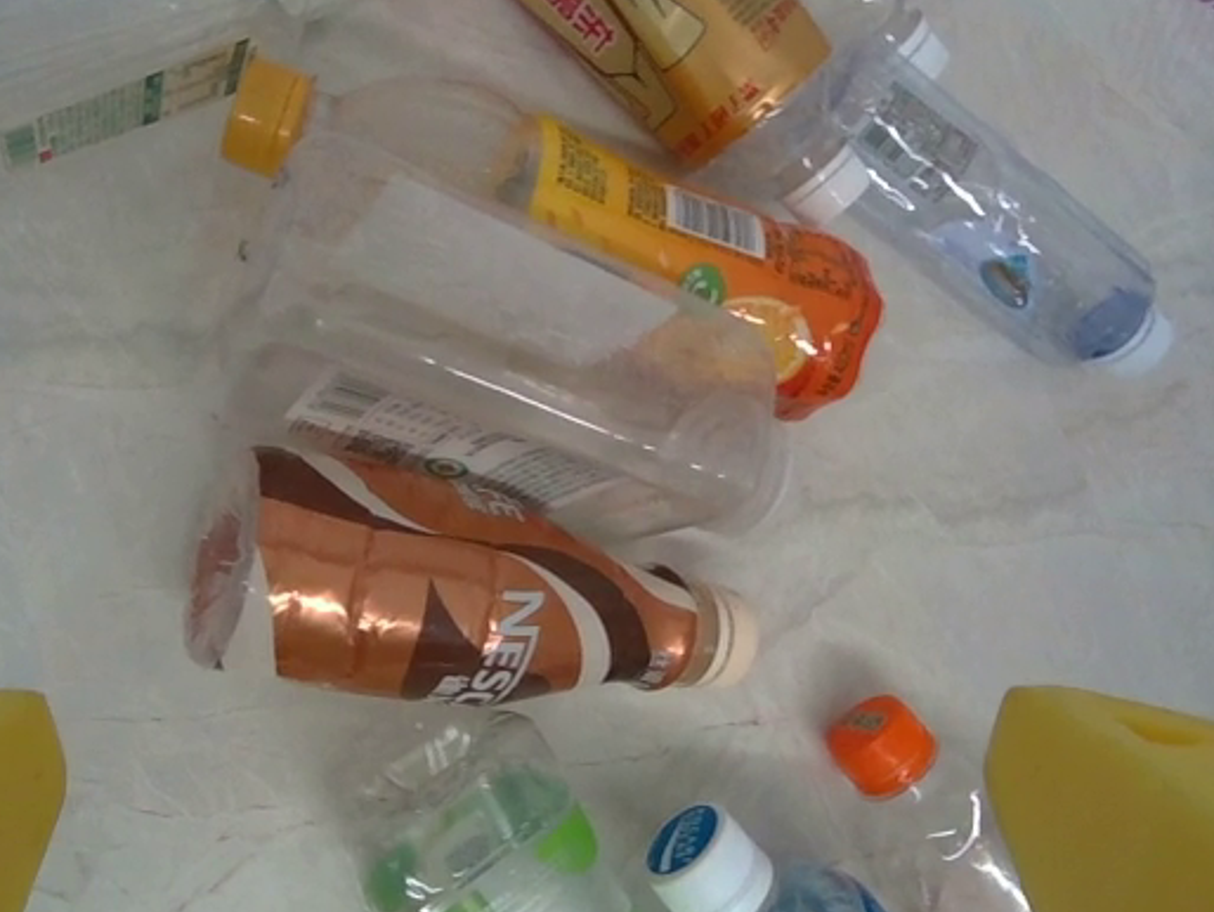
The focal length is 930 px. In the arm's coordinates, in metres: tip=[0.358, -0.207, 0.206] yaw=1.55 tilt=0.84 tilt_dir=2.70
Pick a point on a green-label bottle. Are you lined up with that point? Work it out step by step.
Green-label bottle: at (471, 847)
Spot straight below the gripper: (239, 694)
Gap right in the picture ~ 0.046 m
Gap up in the picture ~ -0.033 m
Picture right, in the arm's axes = (cos(yaw), sin(yaw)) = (cos(1.55), sin(1.55)) = (0.021, 1.000)
Picture up, in the arm's axes = (-sin(yaw), cos(yaw)) = (-1.000, 0.021)
Move = gap right * picture right + gap up * picture up = 0.046 * (0.021, 1.000) + (-0.033) * (-1.000, 0.021) = (0.034, 0.045) m
New position = tip + move = (0.358, -0.207) + (0.034, 0.045) = (0.392, -0.162) m
Distance to move = sqrt(0.034**2 + 0.045**2) = 0.056 m
Lined up (within 0.02 m)? 0.056 >= 0.02, so no
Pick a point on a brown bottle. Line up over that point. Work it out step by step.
Brown bottle: at (447, 610)
Spot straight below the gripper: (239, 694)
Gap right in the picture ~ 0.037 m
Gap up in the picture ~ 0.020 m
Picture right, in the arm's axes = (cos(yaw), sin(yaw)) = (cos(1.55), sin(1.55)) = (0.021, 1.000)
Picture up, in the arm's axes = (-sin(yaw), cos(yaw)) = (-1.000, 0.021)
Move = gap right * picture right + gap up * picture up = 0.037 * (0.021, 1.000) + 0.020 * (-1.000, 0.021) = (-0.019, 0.037) m
New position = tip + move = (0.358, -0.207) + (-0.019, 0.037) = (0.339, -0.170) m
Distance to move = sqrt((-0.019)**2 + 0.037**2) = 0.042 m
Lined up to begin with (within 0.02 m)? 0.042 >= 0.02, so no
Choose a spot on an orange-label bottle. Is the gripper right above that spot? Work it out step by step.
Orange-label bottle: at (695, 256)
Spot straight below the gripper: (239, 694)
Gap right in the picture ~ 0.110 m
Gap up in the picture ~ 0.121 m
Picture right, in the arm's axes = (cos(yaw), sin(yaw)) = (cos(1.55), sin(1.55)) = (0.021, 1.000)
Picture up, in the arm's axes = (-sin(yaw), cos(yaw)) = (-1.000, 0.021)
Move = gap right * picture right + gap up * picture up = 0.110 * (0.021, 1.000) + 0.121 * (-1.000, 0.021) = (-0.119, 0.113) m
New position = tip + move = (0.358, -0.207) + (-0.119, 0.113) = (0.239, -0.094) m
Distance to move = sqrt((-0.119)**2 + 0.113**2) = 0.164 m
Lined up (within 0.02 m)? 0.164 >= 0.02, so no
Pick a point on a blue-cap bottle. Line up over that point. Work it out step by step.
Blue-cap bottle: at (719, 880)
Spot straight below the gripper: (239, 694)
Gap right in the picture ~ 0.120 m
Gap up in the picture ~ -0.049 m
Picture right, in the arm's axes = (cos(yaw), sin(yaw)) = (cos(1.55), sin(1.55)) = (0.021, 1.000)
Picture up, in the arm's axes = (-sin(yaw), cos(yaw)) = (-1.000, 0.021)
Move = gap right * picture right + gap up * picture up = 0.120 * (0.021, 1.000) + (-0.049) * (-1.000, 0.021) = (0.052, 0.119) m
New position = tip + move = (0.358, -0.207) + (0.052, 0.119) = (0.410, -0.088) m
Distance to move = sqrt(0.052**2 + 0.119**2) = 0.130 m
Lined up to begin with (within 0.02 m)? 0.130 >= 0.02, so no
